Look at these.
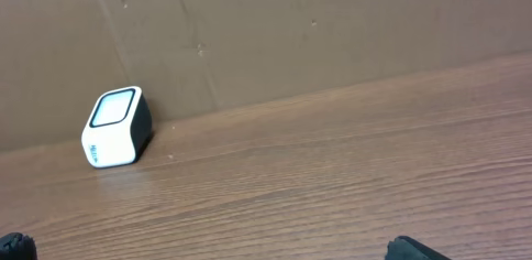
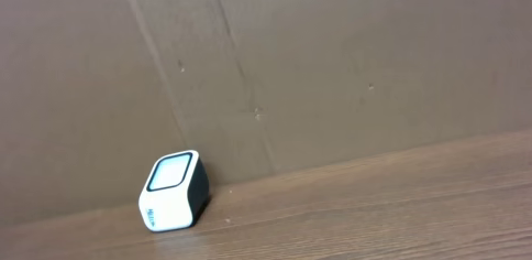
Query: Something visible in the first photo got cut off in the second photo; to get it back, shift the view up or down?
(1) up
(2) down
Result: 2
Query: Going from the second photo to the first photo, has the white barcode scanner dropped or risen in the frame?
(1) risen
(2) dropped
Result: 1
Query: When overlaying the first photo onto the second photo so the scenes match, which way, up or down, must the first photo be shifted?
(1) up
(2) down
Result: 2
